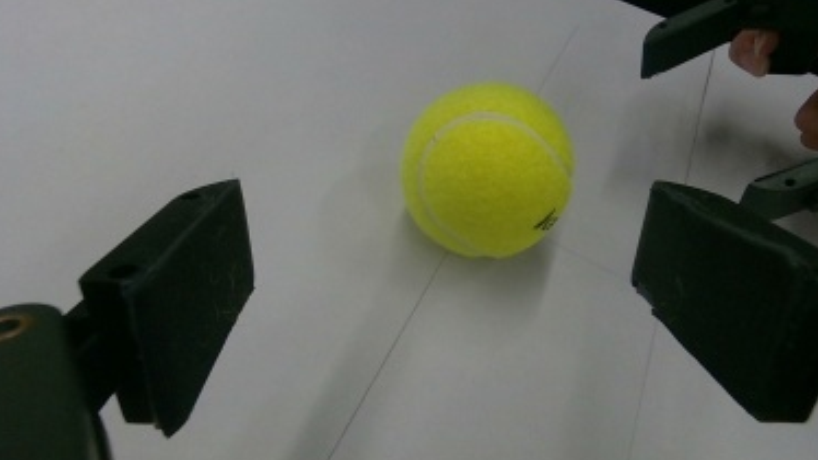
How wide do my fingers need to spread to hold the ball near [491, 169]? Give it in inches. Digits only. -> 2.4
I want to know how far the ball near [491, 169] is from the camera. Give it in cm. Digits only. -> 15.5
